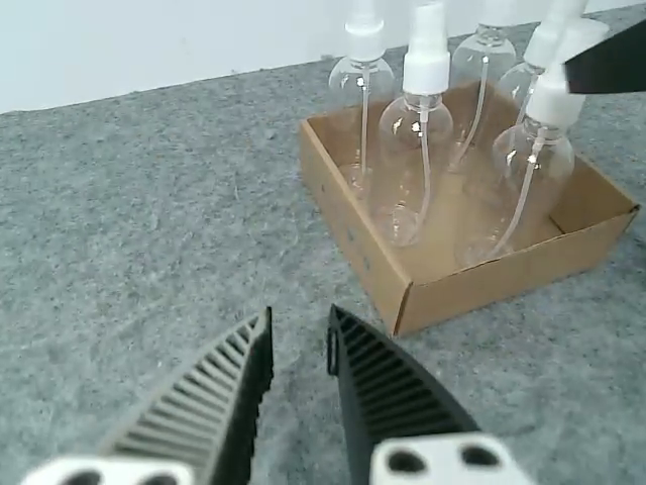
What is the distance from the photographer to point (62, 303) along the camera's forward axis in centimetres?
27.0

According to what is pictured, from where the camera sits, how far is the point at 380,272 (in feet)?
0.813

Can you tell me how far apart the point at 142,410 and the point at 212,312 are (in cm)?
18.3

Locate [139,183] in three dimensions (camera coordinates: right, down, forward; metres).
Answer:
(-0.136, -0.046, 0.343)

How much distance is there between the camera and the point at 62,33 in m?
0.377

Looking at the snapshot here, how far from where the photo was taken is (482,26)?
0.284 meters

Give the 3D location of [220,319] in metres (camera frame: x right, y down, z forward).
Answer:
(-0.058, 0.044, 0.264)

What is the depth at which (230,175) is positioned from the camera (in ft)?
1.148

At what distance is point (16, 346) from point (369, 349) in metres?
0.230

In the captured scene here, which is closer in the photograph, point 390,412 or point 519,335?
point 390,412

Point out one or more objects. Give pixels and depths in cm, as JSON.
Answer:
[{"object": "box", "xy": [485, 278], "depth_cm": 24.3}, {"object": "capped bottle", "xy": [416, 152], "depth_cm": 25.4}]

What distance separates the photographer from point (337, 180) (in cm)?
27.2

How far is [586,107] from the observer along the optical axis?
41.5 cm

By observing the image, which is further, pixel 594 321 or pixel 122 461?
pixel 594 321

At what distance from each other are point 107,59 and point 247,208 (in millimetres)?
208

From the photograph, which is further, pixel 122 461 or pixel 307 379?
pixel 307 379

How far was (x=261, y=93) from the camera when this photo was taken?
0.430m

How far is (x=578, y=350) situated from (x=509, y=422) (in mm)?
63
